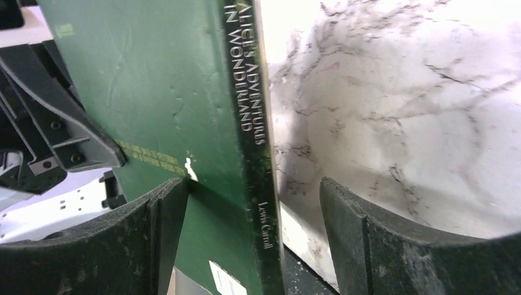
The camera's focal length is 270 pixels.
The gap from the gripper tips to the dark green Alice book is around 8 cm.
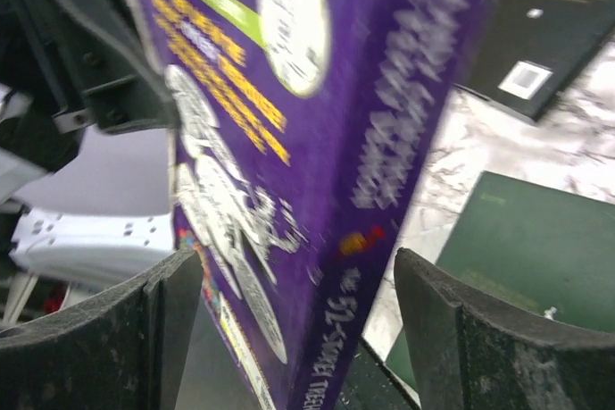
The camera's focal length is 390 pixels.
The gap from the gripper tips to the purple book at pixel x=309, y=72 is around 9 cm.
